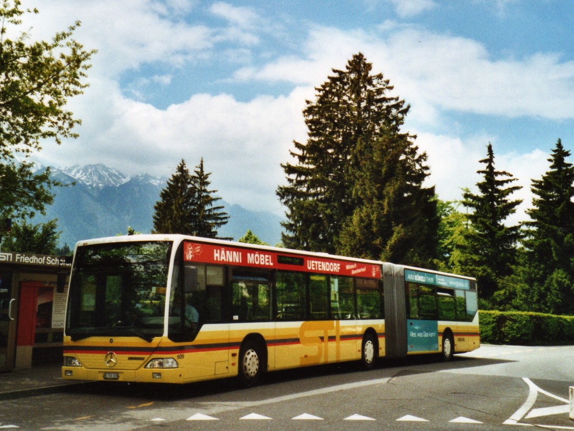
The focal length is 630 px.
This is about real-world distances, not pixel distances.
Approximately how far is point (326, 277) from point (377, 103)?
38098 millimetres

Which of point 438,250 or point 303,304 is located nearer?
point 303,304

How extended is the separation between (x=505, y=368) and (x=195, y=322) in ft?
37.2

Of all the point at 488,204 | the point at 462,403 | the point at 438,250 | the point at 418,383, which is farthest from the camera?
the point at 438,250

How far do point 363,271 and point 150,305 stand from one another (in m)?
8.30

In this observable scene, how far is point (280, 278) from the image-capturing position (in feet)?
47.4

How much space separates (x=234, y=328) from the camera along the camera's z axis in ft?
41.6

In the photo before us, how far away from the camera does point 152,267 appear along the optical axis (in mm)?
11522

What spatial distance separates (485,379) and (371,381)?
3112mm

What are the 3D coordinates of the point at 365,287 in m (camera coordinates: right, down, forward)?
(2.22, 2.04, 18.06)

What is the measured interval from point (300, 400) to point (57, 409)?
3.98m

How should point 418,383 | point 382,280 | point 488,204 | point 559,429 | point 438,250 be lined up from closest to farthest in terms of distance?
point 559,429, point 418,383, point 382,280, point 488,204, point 438,250

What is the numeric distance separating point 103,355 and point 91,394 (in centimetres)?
93

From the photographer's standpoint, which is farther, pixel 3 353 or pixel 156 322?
pixel 3 353

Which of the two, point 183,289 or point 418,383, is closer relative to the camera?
point 183,289

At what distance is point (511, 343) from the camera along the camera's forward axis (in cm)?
3584

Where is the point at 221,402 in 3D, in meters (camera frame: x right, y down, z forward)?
(-1.11, 3.18, 10.80)

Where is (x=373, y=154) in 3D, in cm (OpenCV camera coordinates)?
(629, -442, 4633)

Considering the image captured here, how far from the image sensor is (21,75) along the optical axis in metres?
18.9

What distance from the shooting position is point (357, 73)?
5426 cm

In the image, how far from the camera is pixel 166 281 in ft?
36.9

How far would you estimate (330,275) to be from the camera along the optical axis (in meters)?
16.4

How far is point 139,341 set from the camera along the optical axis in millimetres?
11161
